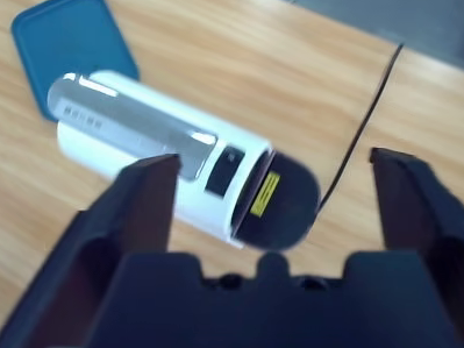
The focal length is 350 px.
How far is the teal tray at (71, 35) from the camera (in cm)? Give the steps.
True span ≈ 17.2 cm
Opposite edges: (25, 72), (118, 26)
Apparent span = sqrt((118 - 25)^2 + (72 - 26)^2) = 104 px
Distance from the camera = focal length * true span / apparent span = 350 * 17.2 / 104 = 57.9 cm
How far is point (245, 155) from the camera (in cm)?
31.6
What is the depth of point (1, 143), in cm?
55.1
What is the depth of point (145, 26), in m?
0.608
